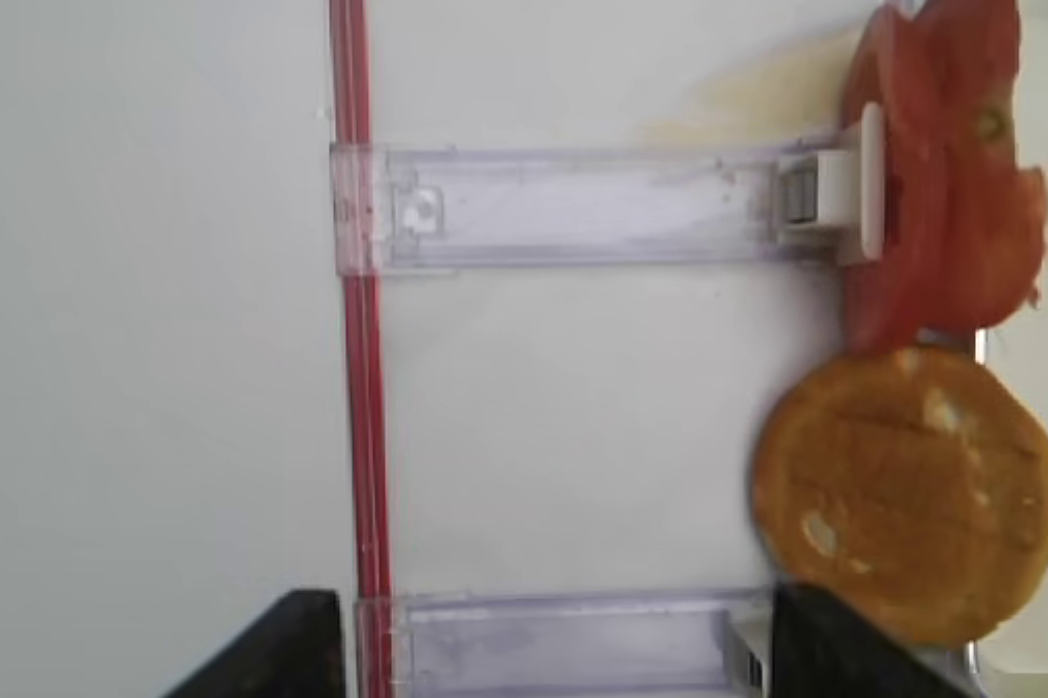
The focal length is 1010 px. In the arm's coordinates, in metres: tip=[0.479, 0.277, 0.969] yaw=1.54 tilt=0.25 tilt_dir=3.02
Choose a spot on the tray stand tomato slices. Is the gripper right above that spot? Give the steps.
Tray stand tomato slices: pixel (943, 164)
Spot straight below the gripper: (534, 435)
Offset right in the image: about 0.102 m
Offset up in the image: about 0.076 m
Image right, in the arm's axes = (cos(yaw), sin(yaw)) = (cos(1.54), sin(1.54)) = (0.031, 1.000)
Image up, in the arm's axes = (-sin(yaw), cos(yaw)) = (-1.000, 0.031)
Move = offset right * image right + offset up * image up = 0.102 * (0.031, 1.000) + 0.076 * (-1.000, 0.031) = (-0.073, 0.104) m
Target = tip + move = (0.479, 0.277) + (-0.073, 0.104) = (0.406, 0.381) m
Distance to move = sqrt((-0.073)^2 + 0.104^2) = 0.127 m
Lined up (within 0.02 m)? 0.127 >= 0.02, so no
